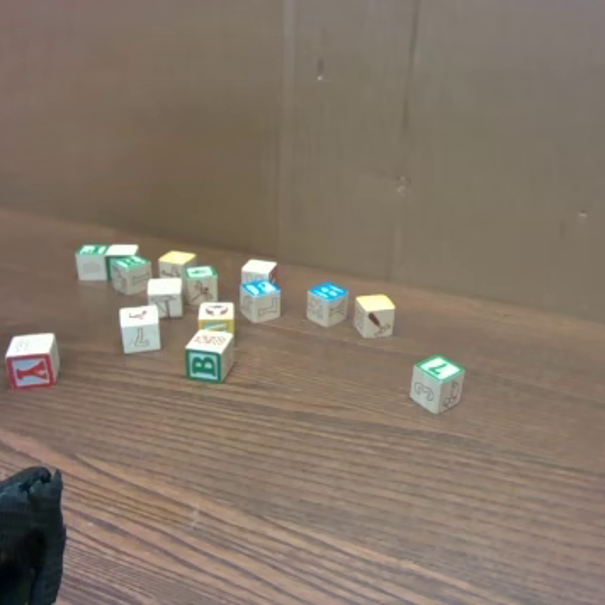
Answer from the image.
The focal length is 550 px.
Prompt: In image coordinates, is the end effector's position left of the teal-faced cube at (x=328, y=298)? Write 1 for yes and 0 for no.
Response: 0

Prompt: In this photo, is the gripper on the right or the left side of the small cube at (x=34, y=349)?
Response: Right.

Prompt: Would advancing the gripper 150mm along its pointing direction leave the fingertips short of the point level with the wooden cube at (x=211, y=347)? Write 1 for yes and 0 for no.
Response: 1

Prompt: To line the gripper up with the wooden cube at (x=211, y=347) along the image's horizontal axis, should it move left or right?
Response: Left.

